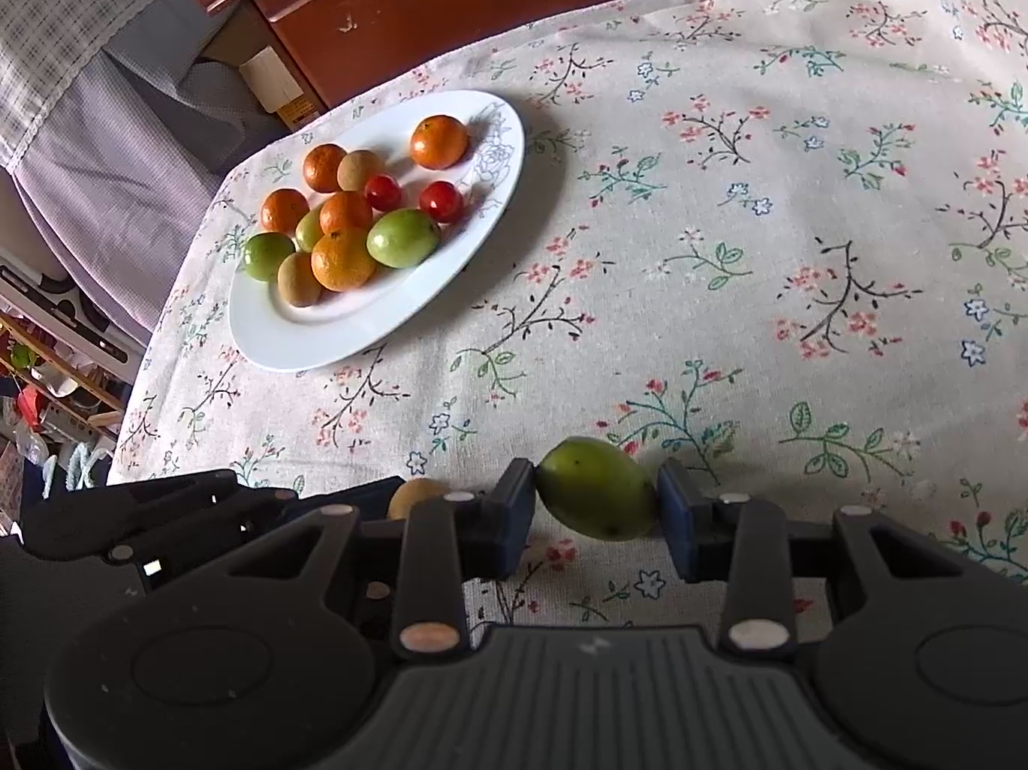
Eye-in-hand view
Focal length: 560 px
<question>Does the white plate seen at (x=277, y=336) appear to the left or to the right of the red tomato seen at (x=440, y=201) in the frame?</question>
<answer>left</answer>
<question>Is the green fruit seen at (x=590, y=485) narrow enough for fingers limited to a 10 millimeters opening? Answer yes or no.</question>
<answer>No</answer>
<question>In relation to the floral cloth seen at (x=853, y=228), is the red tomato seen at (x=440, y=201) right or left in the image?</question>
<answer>left</answer>
